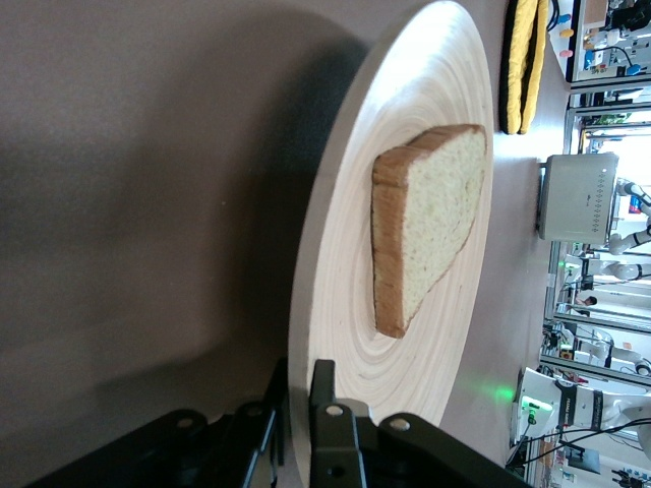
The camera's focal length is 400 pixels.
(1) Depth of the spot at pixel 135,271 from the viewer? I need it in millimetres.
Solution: About 136 mm
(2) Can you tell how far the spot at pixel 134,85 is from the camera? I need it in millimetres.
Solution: About 129 mm
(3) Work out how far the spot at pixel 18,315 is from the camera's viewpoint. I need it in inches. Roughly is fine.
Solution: About 4 in
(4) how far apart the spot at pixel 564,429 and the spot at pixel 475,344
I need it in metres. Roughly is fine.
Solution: About 0.74 m
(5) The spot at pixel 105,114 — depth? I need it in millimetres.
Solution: About 122 mm
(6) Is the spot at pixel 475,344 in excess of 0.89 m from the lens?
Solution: No
